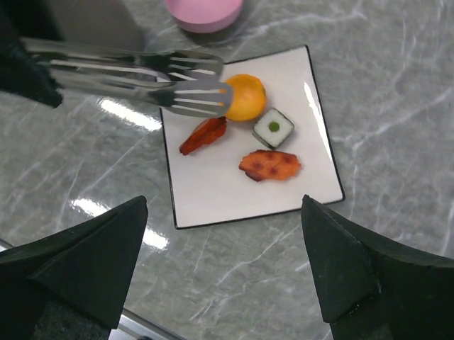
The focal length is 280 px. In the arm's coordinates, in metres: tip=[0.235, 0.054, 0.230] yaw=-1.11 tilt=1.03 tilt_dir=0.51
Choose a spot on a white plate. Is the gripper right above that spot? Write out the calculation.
White plate: pixel (211, 191)
Where the gripper would land: (242, 207)
Error right in the image ≈ -0.040 m
Error up in the image ≈ 0.021 m
Image right, in the arm's axes = (cos(yaw), sin(yaw)) = (cos(-1.11), sin(-1.11)) = (0.445, -0.896)
Image up, in the arm's axes = (-sin(yaw), cos(yaw)) = (0.896, 0.445)
Move = error right × image right + error up × image up = -0.040 × (0.445, -0.896) + 0.021 × (0.896, 0.445) = (0.001, 0.045) m
Target = tip + move = (0.235, 0.054) + (0.001, 0.045) = (0.236, 0.099) m
Distance to move = √(0.001² + 0.045²) = 0.045 m
Lined up (within 0.02 m)? 0.045 ≥ 0.02, so no
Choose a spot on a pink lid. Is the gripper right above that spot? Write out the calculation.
Pink lid: pixel (196, 15)
Where the gripper would land: (242, 207)
Error right in the image ≈ -0.068 m
Error up in the image ≈ 0.282 m
Image right, in the arm's axes = (cos(yaw), sin(yaw)) = (cos(-1.11), sin(-1.11)) = (0.445, -0.896)
Image up, in the arm's axes = (-sin(yaw), cos(yaw)) = (0.896, 0.445)
Move = error right × image right + error up × image up = -0.068 × (0.445, -0.896) + 0.282 × (0.896, 0.445) = (0.222, 0.186) m
Target = tip + move = (0.235, 0.054) + (0.222, 0.186) = (0.457, 0.240) m
Distance to move = √(0.222² + 0.186²) = 0.290 m
Lined up (within 0.02 m)? 0.290 ≥ 0.02, so no
